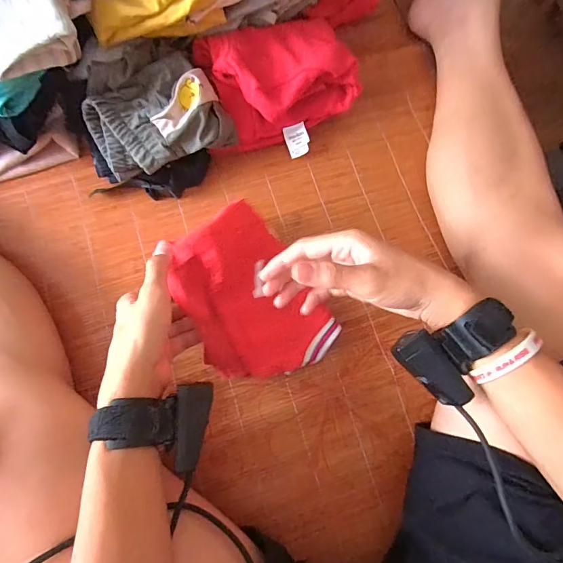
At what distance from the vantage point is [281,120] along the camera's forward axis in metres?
0.501

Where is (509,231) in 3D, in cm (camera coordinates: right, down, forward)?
(23.9, -5.2, 40.5)

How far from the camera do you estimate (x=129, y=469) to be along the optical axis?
11.04 inches

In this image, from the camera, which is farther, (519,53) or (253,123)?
(519,53)

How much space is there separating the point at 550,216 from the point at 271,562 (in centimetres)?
44.3

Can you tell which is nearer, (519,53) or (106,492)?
(106,492)

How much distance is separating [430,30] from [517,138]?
25.1cm

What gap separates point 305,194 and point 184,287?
0.723 ft

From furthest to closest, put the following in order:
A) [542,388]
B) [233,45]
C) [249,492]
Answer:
[233,45] > [249,492] > [542,388]

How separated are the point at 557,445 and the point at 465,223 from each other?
0.243 m

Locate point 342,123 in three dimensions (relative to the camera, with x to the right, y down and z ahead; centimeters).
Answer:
(8.8, -22.6, 55.1)

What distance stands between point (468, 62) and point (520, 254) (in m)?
0.314

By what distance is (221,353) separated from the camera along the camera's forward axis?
15.80 inches

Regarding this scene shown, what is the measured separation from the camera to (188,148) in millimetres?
450

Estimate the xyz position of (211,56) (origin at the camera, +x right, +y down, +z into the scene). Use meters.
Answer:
(-0.086, -0.279, 0.476)

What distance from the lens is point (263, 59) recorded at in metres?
0.487

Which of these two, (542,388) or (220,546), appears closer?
(542,388)

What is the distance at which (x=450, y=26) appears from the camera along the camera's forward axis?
56.3 cm

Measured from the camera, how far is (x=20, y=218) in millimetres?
485

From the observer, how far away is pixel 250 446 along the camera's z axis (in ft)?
1.377

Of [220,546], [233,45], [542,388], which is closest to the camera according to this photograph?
[542,388]

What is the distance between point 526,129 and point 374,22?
1.078 feet

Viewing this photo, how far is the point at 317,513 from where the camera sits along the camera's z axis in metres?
0.414
